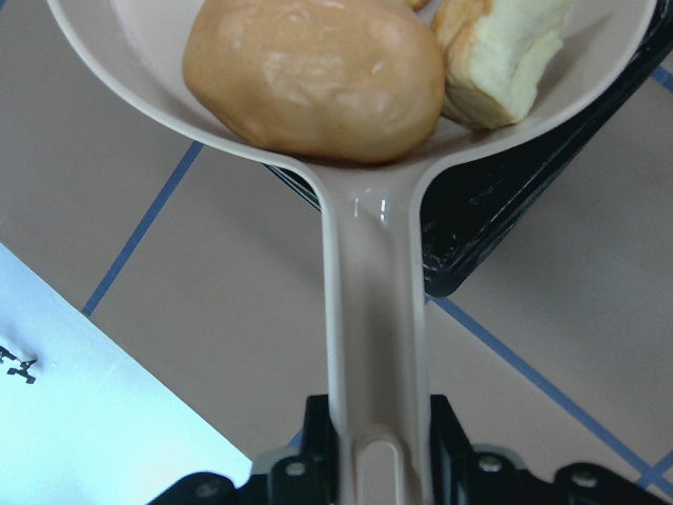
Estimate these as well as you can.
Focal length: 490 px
(1) In this picture, how far from the camera is the spot at pixel column 448, row 478?
Solution: Around 11.4 cm.
(2) Which is closer to the camera if you compare the spot at pixel column 297, row 158 and the spot at pixel column 357, row 260?
Solution: The spot at pixel column 357, row 260.
(3) What's the distance from my viewpoint to the spot at pixel column 290, row 398?
Solution: Around 46.1 cm.
(4) Which lies at the greater depth: the spot at pixel column 481, row 58 or the spot at pixel column 121, row 118?
Solution: The spot at pixel column 121, row 118.
(5) Estimate depth: the spot at pixel column 393, row 340.
Solution: Around 14.0 cm.
